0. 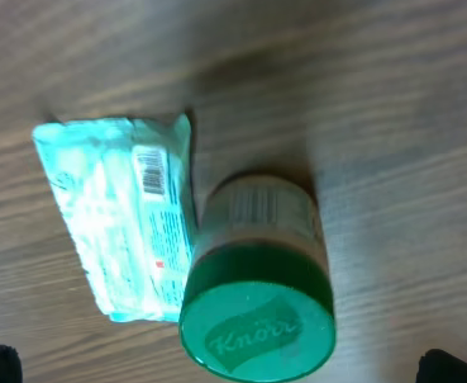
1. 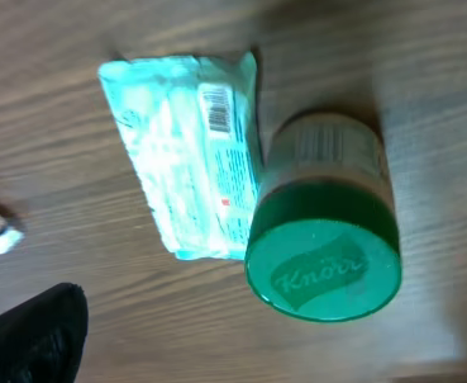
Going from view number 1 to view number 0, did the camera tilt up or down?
up
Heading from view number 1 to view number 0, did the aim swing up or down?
up
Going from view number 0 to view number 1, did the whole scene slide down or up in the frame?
up
